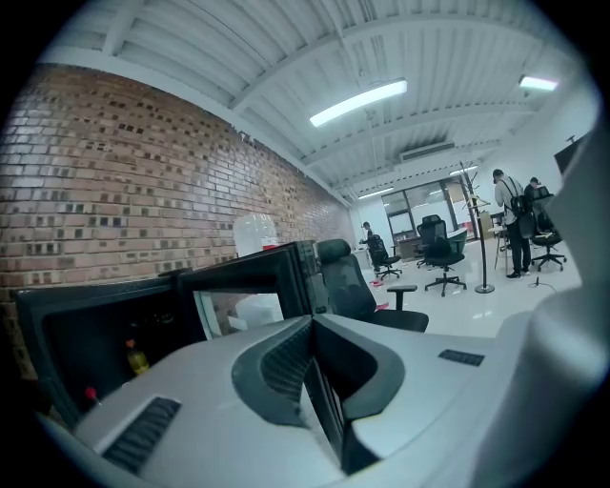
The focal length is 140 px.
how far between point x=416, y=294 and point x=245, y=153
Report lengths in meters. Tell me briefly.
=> Just about 3.02 m.
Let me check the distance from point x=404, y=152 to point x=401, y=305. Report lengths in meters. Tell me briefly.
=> Roughly 3.48 m in a straight line.
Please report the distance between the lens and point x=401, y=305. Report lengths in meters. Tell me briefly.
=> That's 0.94 m.
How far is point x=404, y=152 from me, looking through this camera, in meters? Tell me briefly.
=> The camera is 2.73 m from point x=404, y=152.
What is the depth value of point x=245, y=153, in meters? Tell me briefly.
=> Roughly 1.29 m from the viewpoint.
